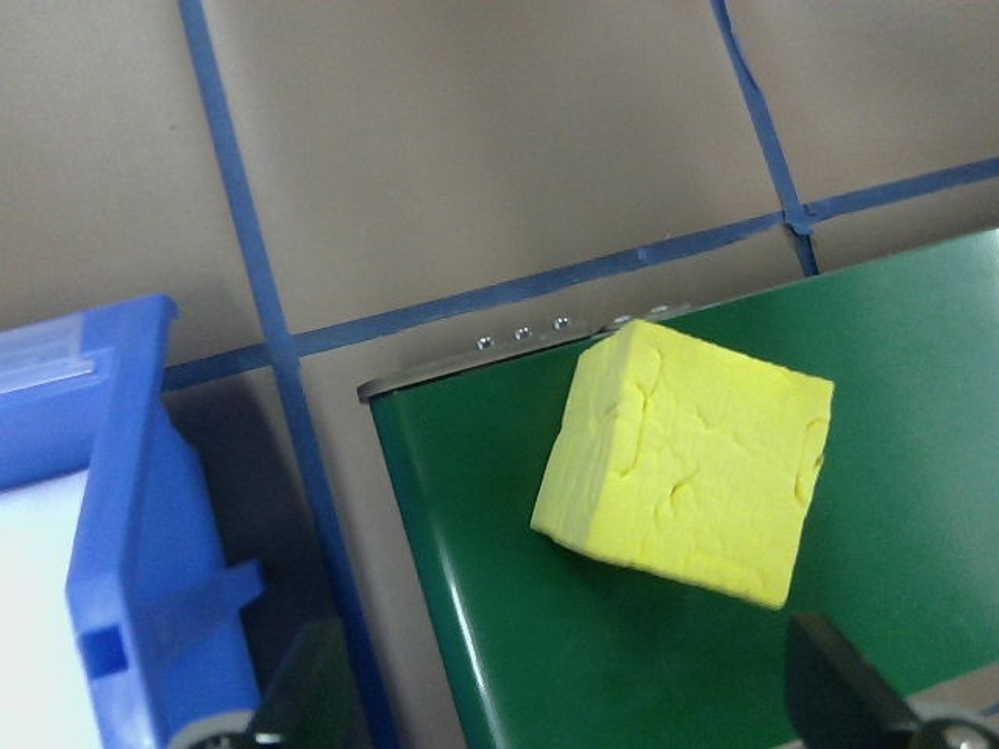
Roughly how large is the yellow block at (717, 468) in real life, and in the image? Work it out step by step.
Physical size ≈ 7.6 cm
Edges: (563, 422), (810, 496)
Size in pixels = √((810 - 563)² + (496 - 422)²) = 258 px
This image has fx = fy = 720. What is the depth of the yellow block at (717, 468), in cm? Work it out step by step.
Depth = focal length · physical size / size in pixels = 720 · 7.6 / 258 = 21.2 cm
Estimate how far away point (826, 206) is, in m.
0.340
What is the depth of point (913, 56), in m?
0.356
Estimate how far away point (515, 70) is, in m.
0.332
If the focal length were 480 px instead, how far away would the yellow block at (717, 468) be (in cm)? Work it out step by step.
Depth = focal length · physical size / size in pixels = 480 · 7.6 / 258 = 14.1 cm
